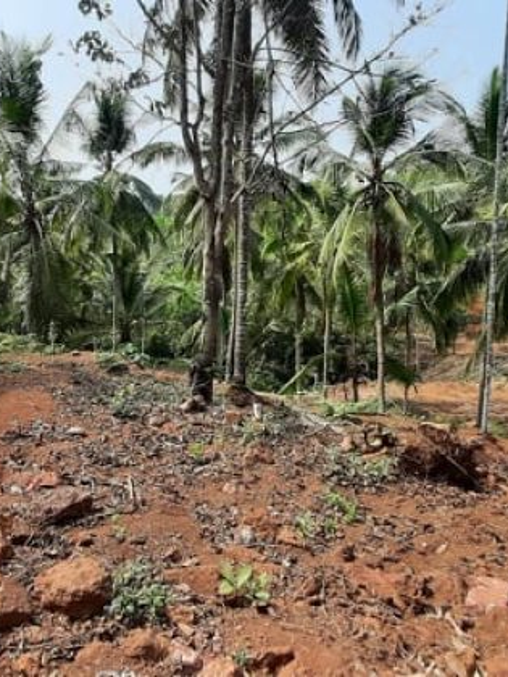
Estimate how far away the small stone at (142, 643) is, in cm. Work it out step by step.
Edge pixels: (121, 646), (170, 651)
True size ~ 25.1 cm
Size in pixels = sqrt((170 - 121)**2 + (651 - 646)**2) = 49 px
Focal length ~ 640 px
Depth = focal length * true size / size in pixels = 640 * 25.1 / 49 = 327.8 cm
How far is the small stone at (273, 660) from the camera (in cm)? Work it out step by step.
Edge pixels: (248, 661), (293, 661)
True size ~ 22.5 cm
Size in pixels = 293 - 248 = 45 px
Depth = focal length * true size / size in pixels = 640 * 22.5 / 45 = 320.0 cm
